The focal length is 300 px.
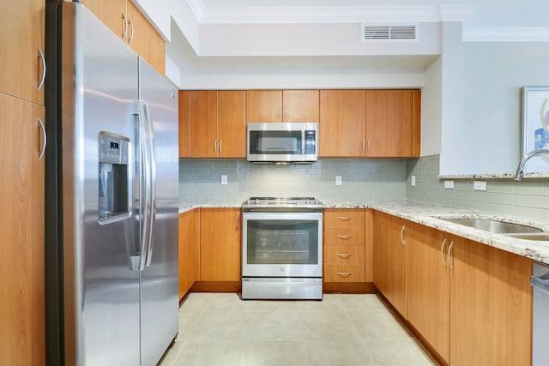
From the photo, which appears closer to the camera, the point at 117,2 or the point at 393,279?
the point at 117,2

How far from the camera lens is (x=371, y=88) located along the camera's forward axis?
10.4 feet

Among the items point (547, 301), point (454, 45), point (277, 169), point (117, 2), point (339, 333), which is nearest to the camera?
point (547, 301)

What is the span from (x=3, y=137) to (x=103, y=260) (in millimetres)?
539

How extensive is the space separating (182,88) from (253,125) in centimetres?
86

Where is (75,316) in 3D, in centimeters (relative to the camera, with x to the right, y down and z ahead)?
(-68, 46, 104)

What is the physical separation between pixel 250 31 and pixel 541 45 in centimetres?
300

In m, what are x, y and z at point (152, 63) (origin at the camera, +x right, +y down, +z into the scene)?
(-0.78, -0.76, 1.92)

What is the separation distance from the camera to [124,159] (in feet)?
4.32

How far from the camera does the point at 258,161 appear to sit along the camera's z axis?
128 inches

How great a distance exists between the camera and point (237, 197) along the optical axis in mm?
3561

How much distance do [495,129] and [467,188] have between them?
1218mm

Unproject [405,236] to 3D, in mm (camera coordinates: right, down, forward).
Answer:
(954, 388, 2195)

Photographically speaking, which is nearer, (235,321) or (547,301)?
(547,301)

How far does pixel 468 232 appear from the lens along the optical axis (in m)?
1.32

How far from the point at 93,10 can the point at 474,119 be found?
3.40 meters

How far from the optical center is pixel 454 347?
5.08ft

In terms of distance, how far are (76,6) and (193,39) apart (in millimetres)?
1763

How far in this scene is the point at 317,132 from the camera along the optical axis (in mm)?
3176

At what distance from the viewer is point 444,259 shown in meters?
1.64

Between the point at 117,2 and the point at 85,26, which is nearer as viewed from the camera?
the point at 85,26

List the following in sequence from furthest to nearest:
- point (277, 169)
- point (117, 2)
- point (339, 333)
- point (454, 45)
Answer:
1. point (277, 169)
2. point (454, 45)
3. point (339, 333)
4. point (117, 2)

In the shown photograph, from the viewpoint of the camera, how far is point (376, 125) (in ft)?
10.5
